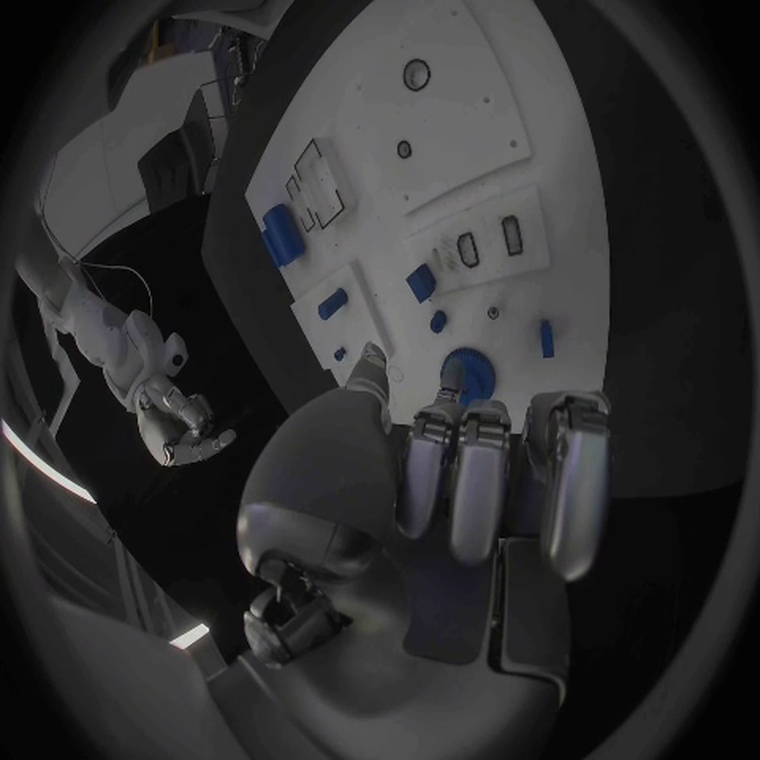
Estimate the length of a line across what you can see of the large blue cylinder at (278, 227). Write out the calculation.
Physical size ~ 6.1 cm
Edge pixels: (270, 209), (292, 260)
Size in pixels = sqrt((292 - 270)**2 + (260 - 209)**2) = 56 px
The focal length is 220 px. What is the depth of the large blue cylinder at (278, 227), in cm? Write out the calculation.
Distance from the camera = focal length * physical size / size in pixels = 220 * 6.1 / 56 = 24.0 cm
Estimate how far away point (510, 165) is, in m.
0.108
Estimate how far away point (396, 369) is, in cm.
29.3
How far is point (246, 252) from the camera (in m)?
0.341
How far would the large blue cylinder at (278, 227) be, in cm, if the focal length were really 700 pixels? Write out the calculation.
Distance from the camera = focal length * physical size / size in pixels = 700 * 6.1 / 56 = 76.2 cm
